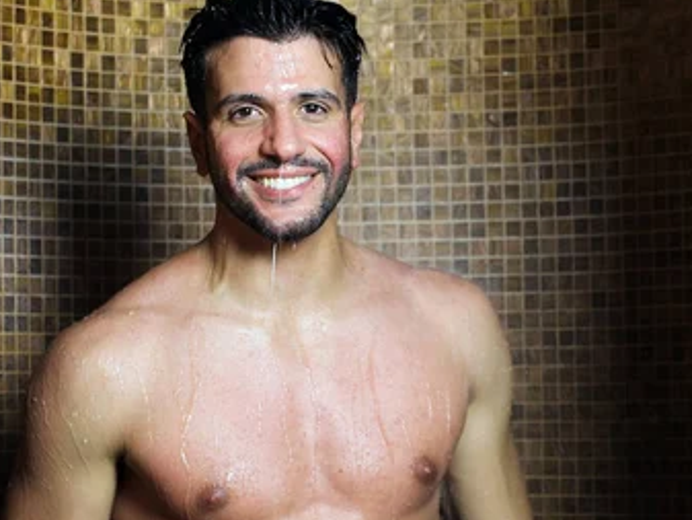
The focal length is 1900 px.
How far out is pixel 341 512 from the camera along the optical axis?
8.31ft

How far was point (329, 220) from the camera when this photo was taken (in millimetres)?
2575

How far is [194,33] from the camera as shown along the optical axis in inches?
101

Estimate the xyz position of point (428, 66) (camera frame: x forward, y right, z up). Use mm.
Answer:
(3239, 140, 330)

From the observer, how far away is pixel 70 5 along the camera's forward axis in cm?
307

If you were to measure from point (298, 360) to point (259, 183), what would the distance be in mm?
258

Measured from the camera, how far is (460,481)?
2683 mm

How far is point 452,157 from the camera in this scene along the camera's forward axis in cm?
322

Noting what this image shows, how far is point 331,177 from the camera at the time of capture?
2485mm

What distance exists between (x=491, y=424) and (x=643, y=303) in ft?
1.58

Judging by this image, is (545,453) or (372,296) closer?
(372,296)

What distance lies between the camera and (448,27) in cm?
323

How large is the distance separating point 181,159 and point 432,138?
43cm

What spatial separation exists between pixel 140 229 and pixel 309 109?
719mm

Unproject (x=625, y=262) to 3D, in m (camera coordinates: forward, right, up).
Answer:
(3.08, 0.45, 0.00)

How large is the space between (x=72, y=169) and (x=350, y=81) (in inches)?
26.2

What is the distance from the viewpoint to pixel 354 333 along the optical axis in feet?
8.54

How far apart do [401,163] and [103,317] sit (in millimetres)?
857

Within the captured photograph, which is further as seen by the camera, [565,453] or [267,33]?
[565,453]

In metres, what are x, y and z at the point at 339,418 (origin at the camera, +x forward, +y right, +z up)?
(2.55, -0.01, -0.21)

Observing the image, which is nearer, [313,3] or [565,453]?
[313,3]
